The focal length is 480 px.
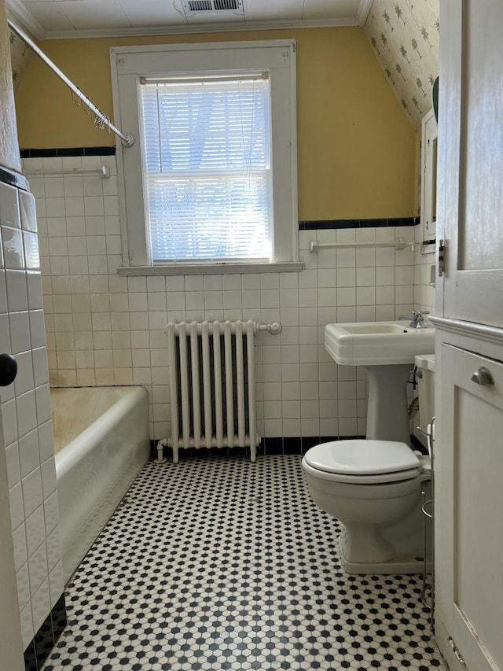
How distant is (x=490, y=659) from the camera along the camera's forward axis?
942 mm

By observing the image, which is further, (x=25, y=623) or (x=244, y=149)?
(x=244, y=149)

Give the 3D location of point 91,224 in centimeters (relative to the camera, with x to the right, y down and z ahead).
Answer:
(-94, -65, 279)

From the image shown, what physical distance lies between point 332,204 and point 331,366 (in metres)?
0.94

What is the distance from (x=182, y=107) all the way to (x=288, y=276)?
1127 millimetres

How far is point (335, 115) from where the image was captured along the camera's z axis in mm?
2686

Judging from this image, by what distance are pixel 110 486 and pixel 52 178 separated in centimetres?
178

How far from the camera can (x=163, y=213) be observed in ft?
9.16

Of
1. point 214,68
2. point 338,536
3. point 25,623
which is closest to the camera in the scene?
point 25,623

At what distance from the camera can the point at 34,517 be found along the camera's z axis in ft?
4.22

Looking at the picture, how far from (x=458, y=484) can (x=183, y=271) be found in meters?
2.00

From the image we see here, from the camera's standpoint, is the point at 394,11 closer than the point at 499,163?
No

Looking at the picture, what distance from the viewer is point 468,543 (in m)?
1.07

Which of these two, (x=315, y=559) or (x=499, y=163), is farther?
(x=315, y=559)

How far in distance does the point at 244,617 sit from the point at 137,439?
1.35 metres

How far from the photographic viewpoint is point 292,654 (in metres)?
1.35

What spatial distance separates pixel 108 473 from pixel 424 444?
1.57 m

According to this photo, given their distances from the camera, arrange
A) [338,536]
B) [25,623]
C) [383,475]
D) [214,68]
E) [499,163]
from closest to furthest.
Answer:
[499,163] → [25,623] → [383,475] → [338,536] → [214,68]

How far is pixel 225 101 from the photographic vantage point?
2.70 metres

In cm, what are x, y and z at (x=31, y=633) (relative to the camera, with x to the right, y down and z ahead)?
(-58, 79, 126)

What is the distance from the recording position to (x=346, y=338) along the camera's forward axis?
6.84 feet

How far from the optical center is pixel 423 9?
202cm

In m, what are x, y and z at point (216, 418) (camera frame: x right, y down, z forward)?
(-0.20, 0.48, 2.73)
